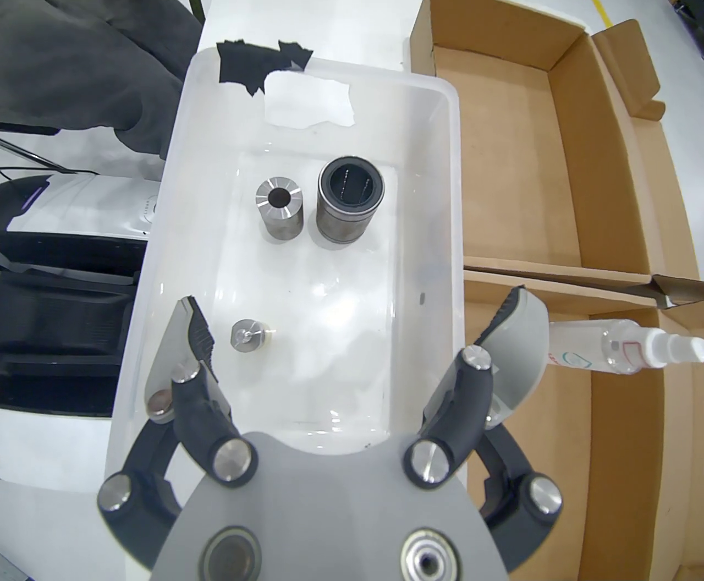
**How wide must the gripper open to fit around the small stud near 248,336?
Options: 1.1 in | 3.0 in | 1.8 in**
1.1 in

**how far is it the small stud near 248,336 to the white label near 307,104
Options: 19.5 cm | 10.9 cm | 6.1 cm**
19.5 cm

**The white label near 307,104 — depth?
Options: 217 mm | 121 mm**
217 mm

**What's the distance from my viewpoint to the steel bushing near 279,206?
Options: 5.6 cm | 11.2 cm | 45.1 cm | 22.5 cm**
22.5 cm

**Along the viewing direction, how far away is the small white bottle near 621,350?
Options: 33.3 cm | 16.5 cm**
16.5 cm

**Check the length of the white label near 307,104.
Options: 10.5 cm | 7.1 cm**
7.1 cm

